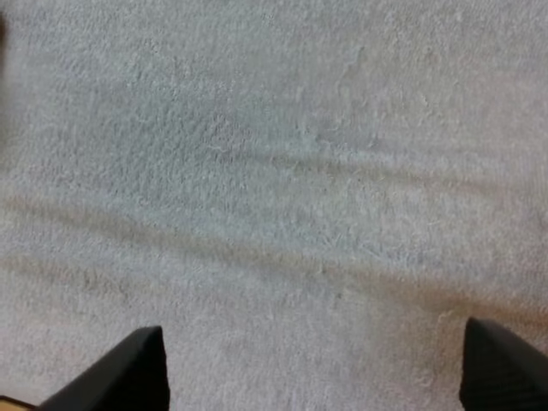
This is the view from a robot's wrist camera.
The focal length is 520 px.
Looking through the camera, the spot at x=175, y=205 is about 39 centimeters away.
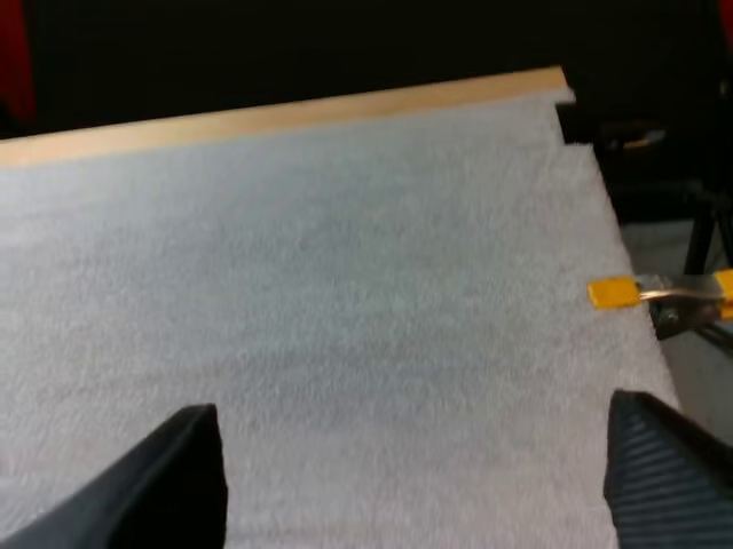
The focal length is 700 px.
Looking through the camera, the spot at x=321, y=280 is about 59 centimeters away.
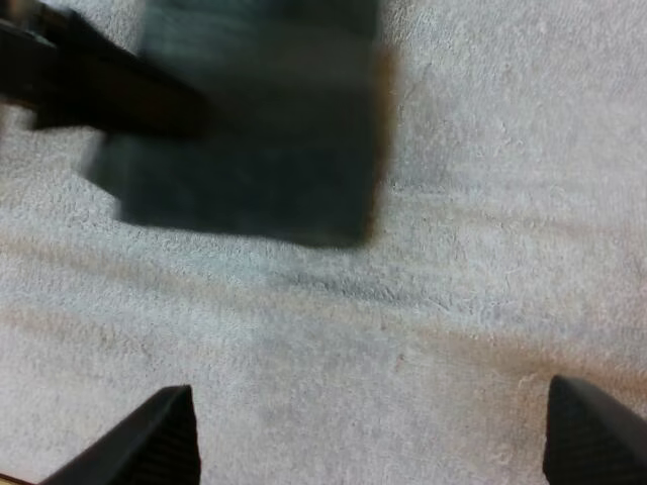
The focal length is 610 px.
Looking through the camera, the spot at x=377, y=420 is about 34 centimeters away.
